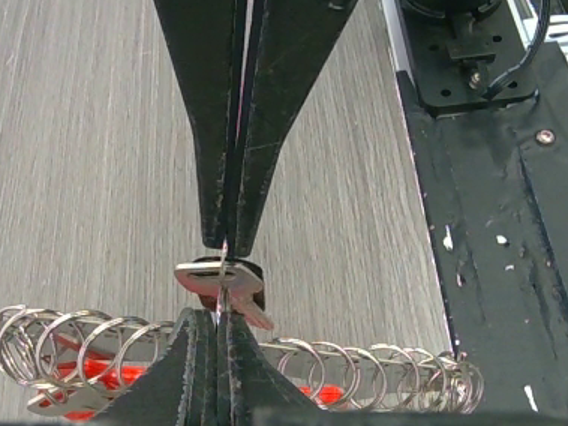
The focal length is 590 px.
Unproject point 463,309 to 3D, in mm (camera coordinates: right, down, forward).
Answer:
(94, 51, 318)

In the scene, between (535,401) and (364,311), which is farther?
(364,311)

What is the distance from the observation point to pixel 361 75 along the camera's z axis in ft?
1.351

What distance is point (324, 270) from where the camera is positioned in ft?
1.106

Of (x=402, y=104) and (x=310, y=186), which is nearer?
(x=310, y=186)

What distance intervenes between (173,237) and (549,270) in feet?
0.697

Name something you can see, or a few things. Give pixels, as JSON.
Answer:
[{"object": "silvery key", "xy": [222, 282]}]

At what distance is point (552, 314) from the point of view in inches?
12.30

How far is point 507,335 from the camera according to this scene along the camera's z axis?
0.308 m

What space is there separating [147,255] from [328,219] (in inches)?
4.38

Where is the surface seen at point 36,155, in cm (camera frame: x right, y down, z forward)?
(-17.4, -4.1, 40.3)

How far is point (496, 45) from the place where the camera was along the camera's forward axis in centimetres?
40.1

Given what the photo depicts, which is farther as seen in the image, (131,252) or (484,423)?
(131,252)

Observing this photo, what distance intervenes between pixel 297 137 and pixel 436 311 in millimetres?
143

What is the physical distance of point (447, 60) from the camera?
40.0 centimetres

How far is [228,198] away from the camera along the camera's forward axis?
0.469 feet

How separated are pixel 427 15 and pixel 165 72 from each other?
186mm

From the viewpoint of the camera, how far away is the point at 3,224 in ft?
1.230
